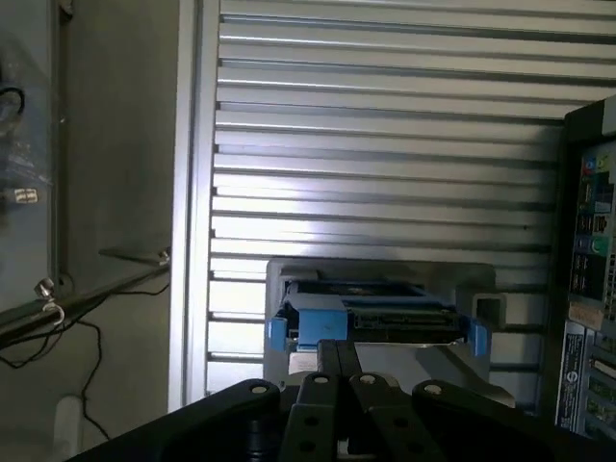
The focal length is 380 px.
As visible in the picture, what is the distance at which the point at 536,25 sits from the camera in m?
0.348

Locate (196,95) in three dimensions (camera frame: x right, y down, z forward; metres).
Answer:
(-0.106, -0.134, 0.361)

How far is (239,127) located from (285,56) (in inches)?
3.11

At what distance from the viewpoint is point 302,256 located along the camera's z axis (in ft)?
1.185

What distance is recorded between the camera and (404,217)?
1.176 ft

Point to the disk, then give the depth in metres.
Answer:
[370,313], 0.212 metres

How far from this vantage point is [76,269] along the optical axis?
119.5 centimetres

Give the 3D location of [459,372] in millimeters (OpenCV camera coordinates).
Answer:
(105, 95, 259)

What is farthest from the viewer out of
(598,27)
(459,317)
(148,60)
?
(148,60)

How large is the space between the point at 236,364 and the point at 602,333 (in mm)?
318

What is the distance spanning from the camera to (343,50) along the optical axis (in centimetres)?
35.1

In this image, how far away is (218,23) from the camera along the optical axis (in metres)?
0.351

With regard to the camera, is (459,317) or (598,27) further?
(598,27)

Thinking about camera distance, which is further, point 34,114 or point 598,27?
point 34,114

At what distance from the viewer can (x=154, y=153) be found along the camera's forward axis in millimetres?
1171

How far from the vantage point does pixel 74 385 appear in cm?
122.1

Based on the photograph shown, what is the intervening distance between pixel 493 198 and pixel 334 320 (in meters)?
0.238

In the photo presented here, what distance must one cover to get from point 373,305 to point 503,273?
0.198 m
